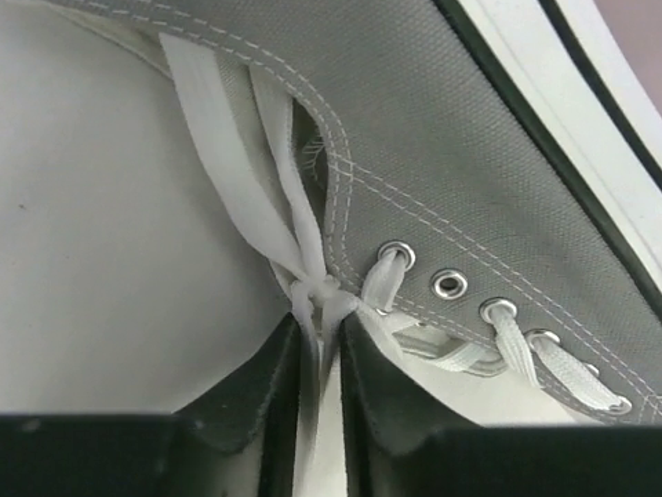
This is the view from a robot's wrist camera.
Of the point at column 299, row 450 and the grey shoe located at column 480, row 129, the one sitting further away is the point at column 299, row 450.
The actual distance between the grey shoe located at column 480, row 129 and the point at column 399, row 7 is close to 2.8 centimeters.
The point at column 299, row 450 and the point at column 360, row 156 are 8.3 centimeters apart.
